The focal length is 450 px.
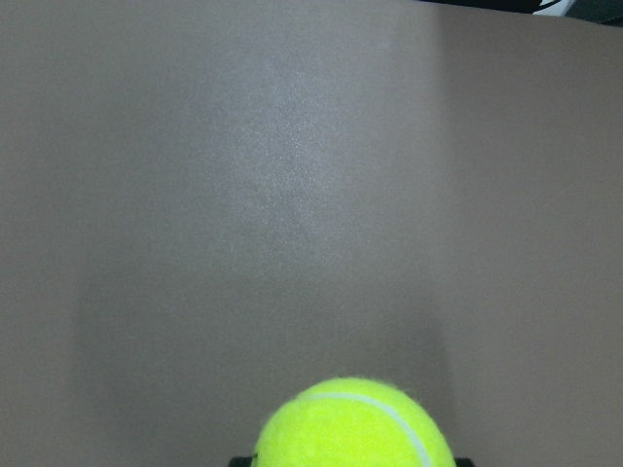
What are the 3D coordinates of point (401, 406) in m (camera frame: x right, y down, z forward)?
(0.027, 0.052, 0.134)

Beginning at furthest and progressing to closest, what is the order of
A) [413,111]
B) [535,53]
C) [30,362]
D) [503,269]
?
[535,53], [413,111], [503,269], [30,362]

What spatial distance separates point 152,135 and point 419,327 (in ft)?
0.485

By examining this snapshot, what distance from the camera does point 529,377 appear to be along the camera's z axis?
195 millimetres

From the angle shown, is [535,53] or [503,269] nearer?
[503,269]

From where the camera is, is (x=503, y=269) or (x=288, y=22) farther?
(x=288, y=22)

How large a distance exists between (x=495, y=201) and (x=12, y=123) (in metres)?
0.227

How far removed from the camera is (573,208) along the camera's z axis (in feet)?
0.739

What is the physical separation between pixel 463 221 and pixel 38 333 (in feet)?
0.620

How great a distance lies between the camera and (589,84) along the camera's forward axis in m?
0.252

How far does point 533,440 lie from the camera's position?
0.187 meters

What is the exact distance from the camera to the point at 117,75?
21.3cm

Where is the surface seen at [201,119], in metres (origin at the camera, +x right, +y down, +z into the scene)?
(-0.052, -0.053, 0.212)

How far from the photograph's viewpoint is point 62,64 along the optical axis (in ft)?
0.693

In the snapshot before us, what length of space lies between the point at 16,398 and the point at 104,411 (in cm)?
3.3

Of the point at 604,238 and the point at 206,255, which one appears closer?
the point at 206,255

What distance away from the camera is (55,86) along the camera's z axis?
0.207 meters

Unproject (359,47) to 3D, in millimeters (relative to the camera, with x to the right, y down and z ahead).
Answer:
(25, -98, 238)

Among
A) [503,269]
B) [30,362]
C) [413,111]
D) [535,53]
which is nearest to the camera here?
[30,362]

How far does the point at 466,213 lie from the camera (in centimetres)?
21.6

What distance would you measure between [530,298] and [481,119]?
0.094m

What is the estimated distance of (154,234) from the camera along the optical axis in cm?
19.3

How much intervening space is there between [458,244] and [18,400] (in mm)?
192
